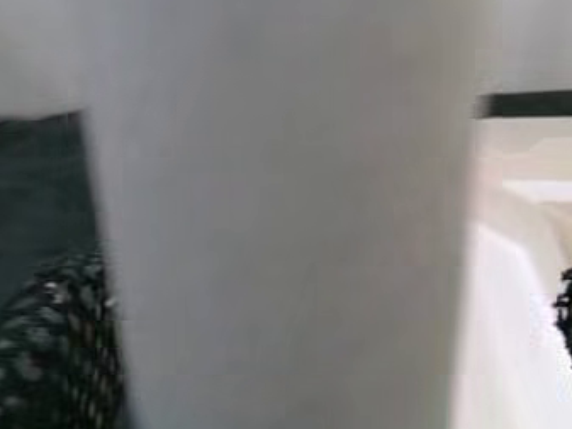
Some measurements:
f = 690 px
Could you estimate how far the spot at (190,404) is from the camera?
6.7 centimeters
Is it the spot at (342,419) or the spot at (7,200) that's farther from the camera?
the spot at (7,200)
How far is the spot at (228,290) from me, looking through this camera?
6.0 centimeters
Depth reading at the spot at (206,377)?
6.5 centimeters
